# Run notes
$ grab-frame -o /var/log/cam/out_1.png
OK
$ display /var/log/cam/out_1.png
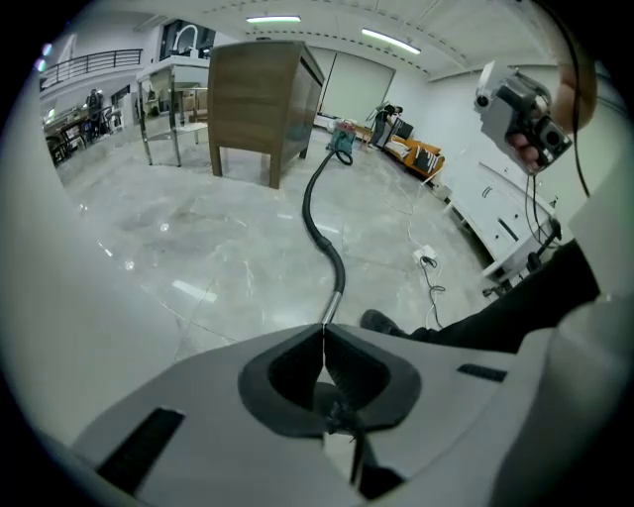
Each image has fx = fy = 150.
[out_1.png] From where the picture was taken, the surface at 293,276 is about 0.484 metres away.
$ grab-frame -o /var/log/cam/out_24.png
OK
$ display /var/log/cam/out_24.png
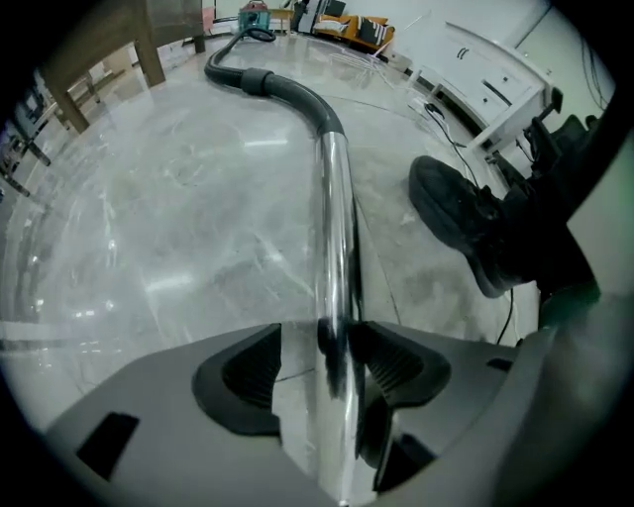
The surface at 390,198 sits 0.169 metres from the camera.
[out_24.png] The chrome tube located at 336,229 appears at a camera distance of 0.115 metres.
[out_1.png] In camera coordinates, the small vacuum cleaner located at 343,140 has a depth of 1.747 metres.
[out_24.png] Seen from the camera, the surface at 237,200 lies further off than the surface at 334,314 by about 0.023 metres.
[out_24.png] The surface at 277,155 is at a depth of 0.149 metres.
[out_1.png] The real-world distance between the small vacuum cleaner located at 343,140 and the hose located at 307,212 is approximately 1.767 metres.
